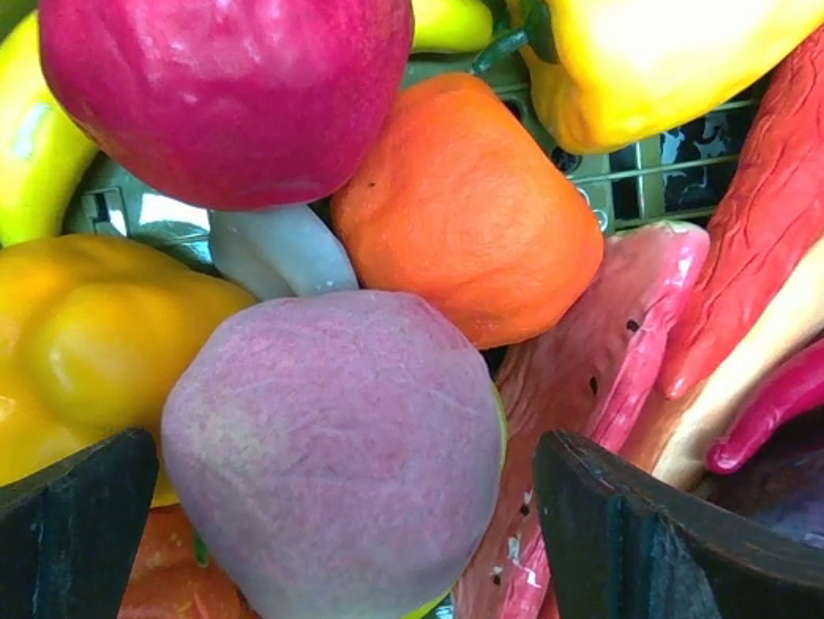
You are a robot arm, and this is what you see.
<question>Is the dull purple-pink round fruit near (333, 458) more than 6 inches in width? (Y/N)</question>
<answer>N</answer>
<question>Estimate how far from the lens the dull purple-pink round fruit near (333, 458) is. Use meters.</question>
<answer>0.121 meters</answer>
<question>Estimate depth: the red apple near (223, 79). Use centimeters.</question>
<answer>11.6 centimeters</answer>
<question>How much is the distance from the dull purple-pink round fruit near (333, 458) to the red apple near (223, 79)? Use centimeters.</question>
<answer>6.8 centimeters</answer>
